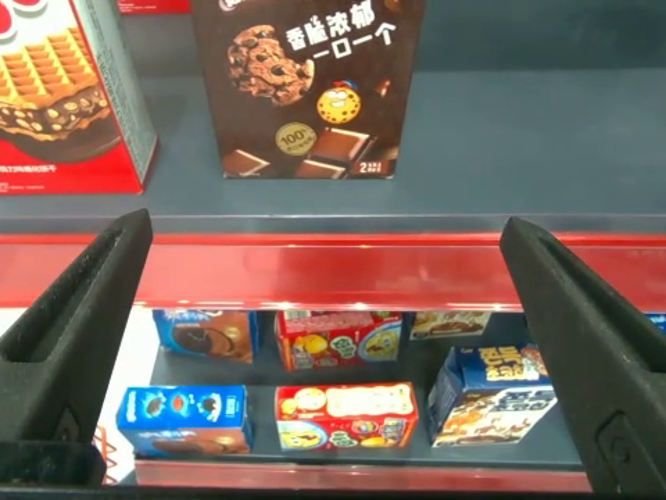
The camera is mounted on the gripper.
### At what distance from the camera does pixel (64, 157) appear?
~206 millimetres

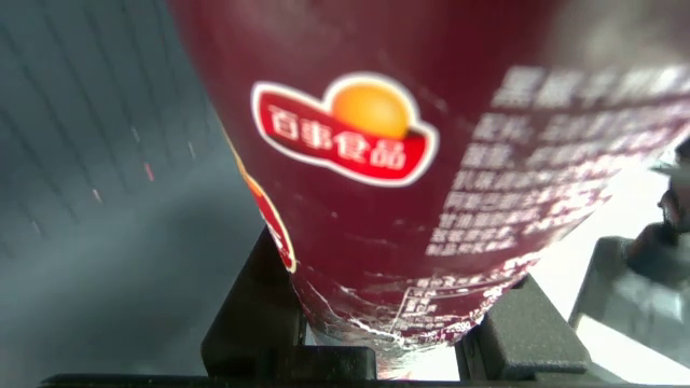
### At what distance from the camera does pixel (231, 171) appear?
~388 millimetres

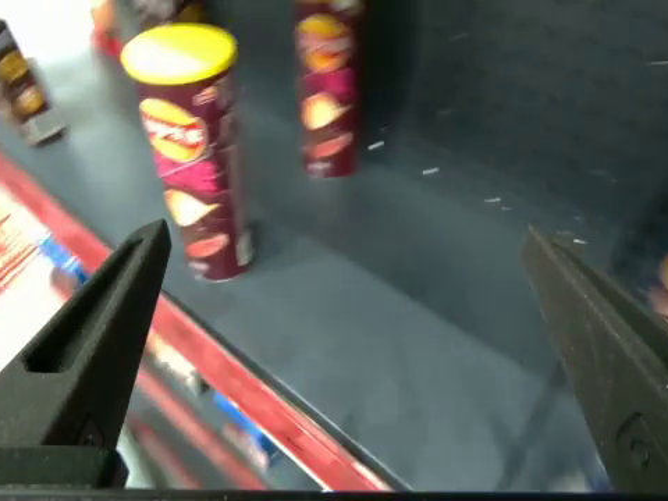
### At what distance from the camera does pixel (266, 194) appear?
~497 millimetres

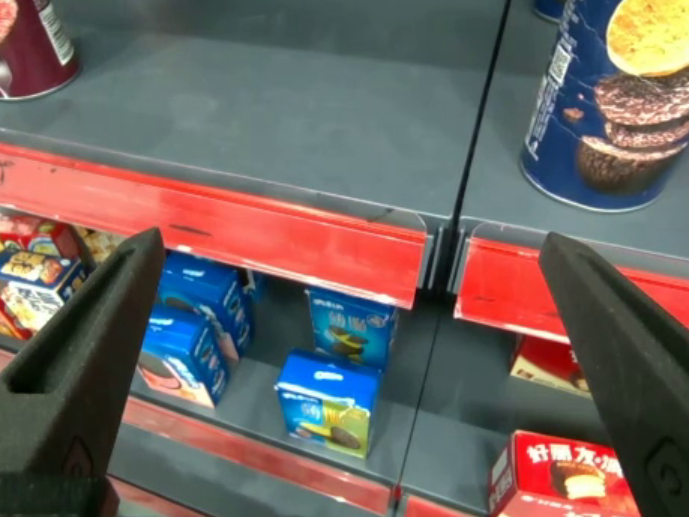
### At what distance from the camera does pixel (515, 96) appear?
~297 millimetres

